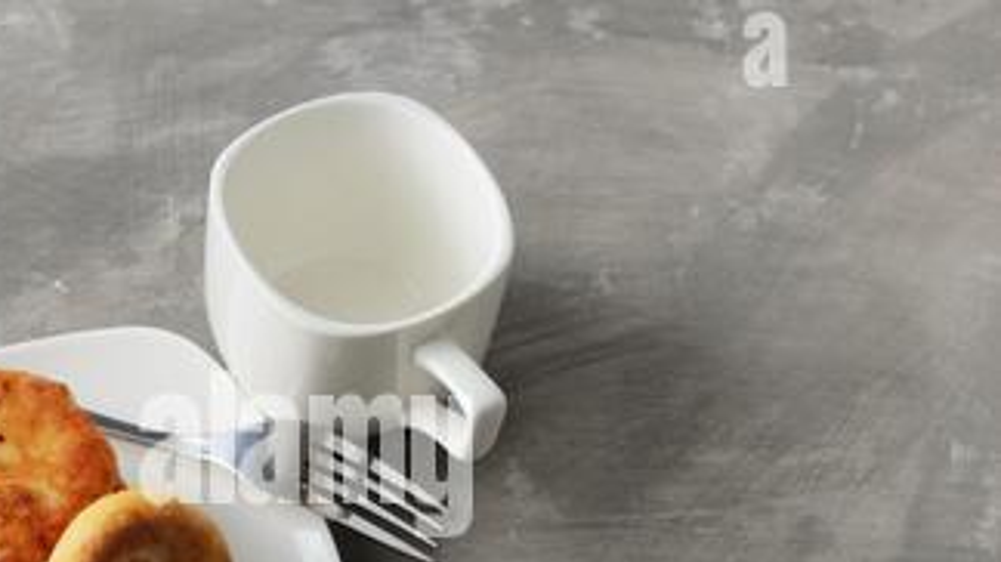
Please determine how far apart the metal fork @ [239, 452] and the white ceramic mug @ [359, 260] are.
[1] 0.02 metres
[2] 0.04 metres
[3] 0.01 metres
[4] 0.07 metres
4
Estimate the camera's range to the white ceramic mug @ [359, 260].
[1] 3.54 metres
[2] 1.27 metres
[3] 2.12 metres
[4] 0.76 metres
4
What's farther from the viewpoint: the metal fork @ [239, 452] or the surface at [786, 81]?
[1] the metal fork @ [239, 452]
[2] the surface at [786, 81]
2
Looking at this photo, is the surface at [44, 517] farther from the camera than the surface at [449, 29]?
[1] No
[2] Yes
1
